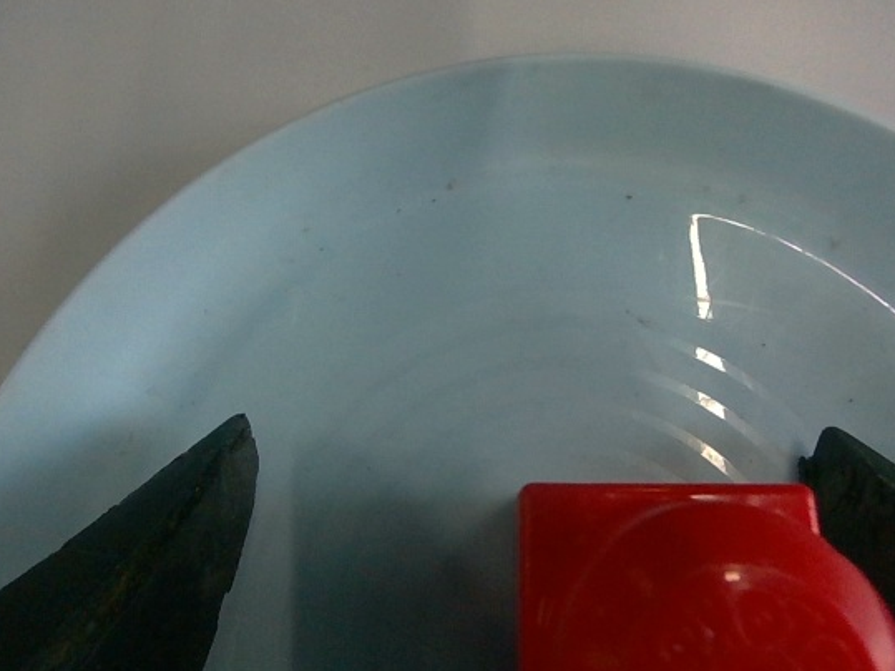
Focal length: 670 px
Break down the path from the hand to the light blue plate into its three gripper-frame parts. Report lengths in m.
Left: 0.017 meters / up: 0.012 meters / forward: 0.023 meters.
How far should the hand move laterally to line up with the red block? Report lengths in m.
Right: 0.012 meters.
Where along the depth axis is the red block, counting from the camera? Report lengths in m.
0.063 meters.
